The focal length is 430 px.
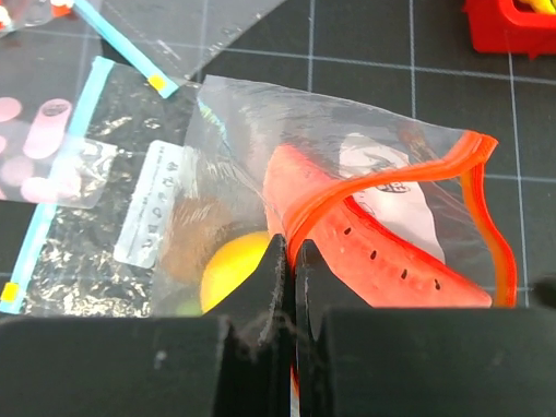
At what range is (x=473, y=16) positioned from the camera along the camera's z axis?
0.41m

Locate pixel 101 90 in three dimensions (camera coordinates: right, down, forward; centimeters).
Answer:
(-15.5, -10.4, 38.3)

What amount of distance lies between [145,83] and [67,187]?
116 millimetres

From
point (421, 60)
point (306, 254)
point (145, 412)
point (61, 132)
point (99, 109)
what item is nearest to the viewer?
point (145, 412)

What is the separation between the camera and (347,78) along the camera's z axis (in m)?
0.41

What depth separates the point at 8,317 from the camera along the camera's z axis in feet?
1.14

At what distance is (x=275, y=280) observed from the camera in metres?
0.11

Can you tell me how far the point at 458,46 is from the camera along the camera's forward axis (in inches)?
16.77

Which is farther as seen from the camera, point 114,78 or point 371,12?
point 371,12

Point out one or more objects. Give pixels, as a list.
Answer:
- zipper (330, 201)
- zip-top bag (390, 152)

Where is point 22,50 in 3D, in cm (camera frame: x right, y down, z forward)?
(-22.3, -13.8, 38.2)

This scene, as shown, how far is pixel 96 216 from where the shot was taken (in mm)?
367

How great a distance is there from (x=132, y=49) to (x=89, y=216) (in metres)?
0.15

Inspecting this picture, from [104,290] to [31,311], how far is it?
0.185ft

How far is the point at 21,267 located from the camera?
354 mm

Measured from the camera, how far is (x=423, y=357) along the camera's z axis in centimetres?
3.2

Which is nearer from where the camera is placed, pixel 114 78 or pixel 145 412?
pixel 145 412

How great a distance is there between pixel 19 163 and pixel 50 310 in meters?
0.12
